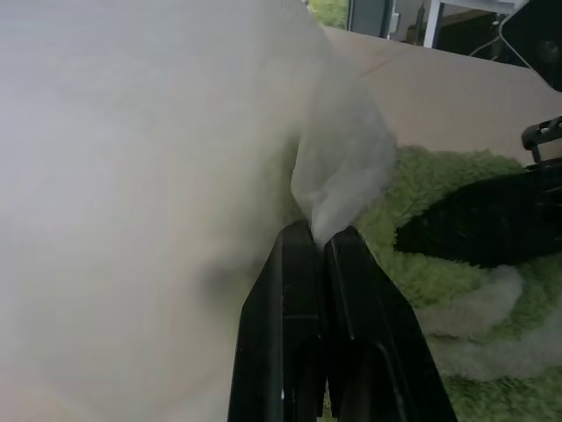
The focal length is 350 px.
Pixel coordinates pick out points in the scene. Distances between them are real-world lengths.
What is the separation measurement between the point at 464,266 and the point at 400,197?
1.11 inches

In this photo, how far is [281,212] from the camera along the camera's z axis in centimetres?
9.6

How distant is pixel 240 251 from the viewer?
0.095 metres

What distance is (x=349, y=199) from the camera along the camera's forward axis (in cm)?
8.5

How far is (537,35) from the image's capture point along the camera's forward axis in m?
0.121

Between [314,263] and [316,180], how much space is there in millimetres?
26

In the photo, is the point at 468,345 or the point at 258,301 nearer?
the point at 258,301

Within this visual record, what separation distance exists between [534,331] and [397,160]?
0.062m

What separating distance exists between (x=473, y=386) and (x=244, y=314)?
0.239 feet

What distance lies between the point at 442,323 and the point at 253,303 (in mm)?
60

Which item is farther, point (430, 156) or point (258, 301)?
point (430, 156)

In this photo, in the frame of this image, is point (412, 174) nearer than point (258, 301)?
No

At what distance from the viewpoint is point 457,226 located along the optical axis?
0.101m

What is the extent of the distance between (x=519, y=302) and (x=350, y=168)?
0.217ft

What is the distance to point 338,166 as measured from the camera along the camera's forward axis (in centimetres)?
9.1

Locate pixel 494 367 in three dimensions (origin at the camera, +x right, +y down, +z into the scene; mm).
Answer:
(60, 44, 95)

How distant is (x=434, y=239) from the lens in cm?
10.1

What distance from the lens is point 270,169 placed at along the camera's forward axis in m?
0.097

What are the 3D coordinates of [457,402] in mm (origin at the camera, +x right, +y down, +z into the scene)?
(48, 52, 93)

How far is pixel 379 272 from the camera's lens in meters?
0.070

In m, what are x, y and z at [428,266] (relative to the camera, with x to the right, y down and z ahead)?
(0.043, 0.016, 0.101)
